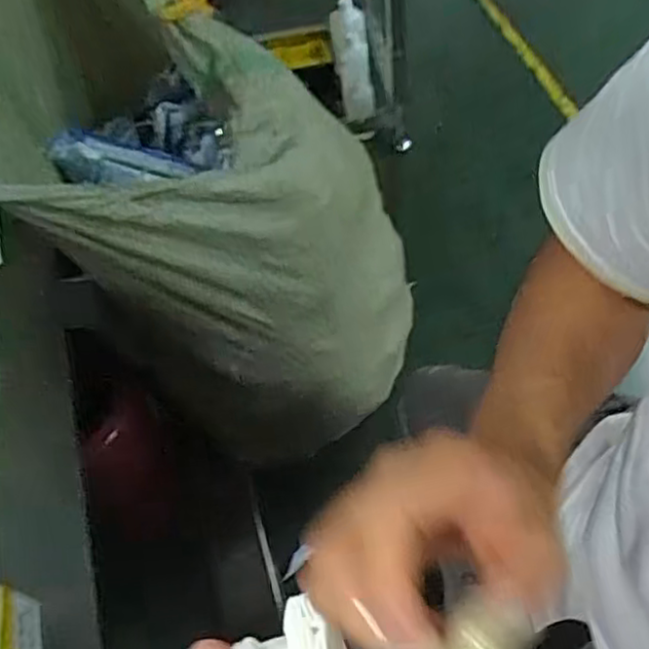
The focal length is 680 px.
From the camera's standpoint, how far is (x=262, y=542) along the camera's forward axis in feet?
4.239

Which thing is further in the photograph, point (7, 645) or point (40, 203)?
point (40, 203)

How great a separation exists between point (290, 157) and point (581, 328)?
0.610 m

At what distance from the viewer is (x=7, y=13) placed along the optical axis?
110.4 cm

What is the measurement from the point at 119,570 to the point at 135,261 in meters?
0.755

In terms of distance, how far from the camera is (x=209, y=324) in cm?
88.0

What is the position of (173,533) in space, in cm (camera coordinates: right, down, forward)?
(-28.6, 40.1, 126.4)

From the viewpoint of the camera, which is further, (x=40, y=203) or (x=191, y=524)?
(x=191, y=524)

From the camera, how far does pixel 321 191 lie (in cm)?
90.5

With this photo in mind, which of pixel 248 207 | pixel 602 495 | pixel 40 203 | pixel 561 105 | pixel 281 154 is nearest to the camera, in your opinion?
pixel 602 495

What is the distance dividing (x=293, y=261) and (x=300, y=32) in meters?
1.355

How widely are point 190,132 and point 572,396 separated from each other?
2.731 feet

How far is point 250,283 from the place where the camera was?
87.0 centimetres

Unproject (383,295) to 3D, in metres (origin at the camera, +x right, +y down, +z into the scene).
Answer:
(0.100, -0.041, 1.153)

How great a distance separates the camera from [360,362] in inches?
45.86

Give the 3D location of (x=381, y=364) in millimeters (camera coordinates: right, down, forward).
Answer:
(105, 79, 1228)

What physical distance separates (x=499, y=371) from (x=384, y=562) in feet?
0.689

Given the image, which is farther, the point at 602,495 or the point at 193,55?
the point at 193,55

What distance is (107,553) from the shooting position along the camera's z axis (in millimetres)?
1231

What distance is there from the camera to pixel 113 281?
0.766 metres

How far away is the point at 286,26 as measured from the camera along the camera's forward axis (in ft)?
6.577

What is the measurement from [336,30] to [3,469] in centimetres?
134.9

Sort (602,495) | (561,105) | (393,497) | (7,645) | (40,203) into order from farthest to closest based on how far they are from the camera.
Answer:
(561,105)
(40,203)
(602,495)
(7,645)
(393,497)
